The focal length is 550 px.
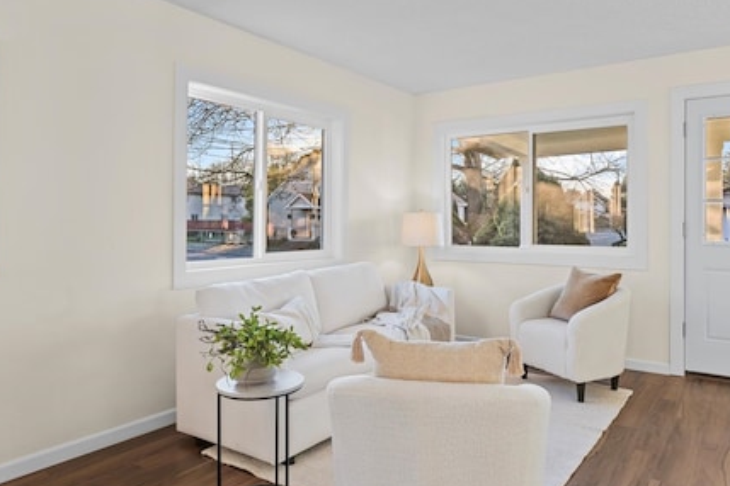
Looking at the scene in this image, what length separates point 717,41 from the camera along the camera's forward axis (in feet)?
12.3

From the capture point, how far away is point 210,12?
133 inches

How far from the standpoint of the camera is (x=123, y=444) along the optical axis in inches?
120

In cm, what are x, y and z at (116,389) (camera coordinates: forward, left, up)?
(308, 133, -79)

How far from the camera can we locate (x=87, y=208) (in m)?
2.92

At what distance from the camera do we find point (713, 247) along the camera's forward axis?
157 inches

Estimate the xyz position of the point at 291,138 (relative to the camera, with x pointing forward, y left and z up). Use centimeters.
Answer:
(436, 57, 83)

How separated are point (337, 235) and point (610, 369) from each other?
7.57 ft

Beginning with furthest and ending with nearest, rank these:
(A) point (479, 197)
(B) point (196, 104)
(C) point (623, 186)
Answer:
(A) point (479, 197), (C) point (623, 186), (B) point (196, 104)

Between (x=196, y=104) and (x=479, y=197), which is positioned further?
(x=479, y=197)

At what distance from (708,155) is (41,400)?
454 centimetres

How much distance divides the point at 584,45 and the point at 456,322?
2.71m

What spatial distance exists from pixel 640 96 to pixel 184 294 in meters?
3.68

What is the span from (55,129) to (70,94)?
20cm

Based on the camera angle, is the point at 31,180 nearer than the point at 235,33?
Yes

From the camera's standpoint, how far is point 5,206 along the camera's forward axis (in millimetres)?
2598

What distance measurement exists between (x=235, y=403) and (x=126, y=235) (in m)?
1.12

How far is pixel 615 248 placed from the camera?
14.7 ft

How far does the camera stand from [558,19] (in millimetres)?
3369

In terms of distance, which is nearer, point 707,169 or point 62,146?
point 62,146

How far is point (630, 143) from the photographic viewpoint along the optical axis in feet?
14.3

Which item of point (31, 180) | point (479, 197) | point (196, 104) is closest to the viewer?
point (31, 180)

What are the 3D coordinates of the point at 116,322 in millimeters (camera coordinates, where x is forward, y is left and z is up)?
(3064, 1333, -422)
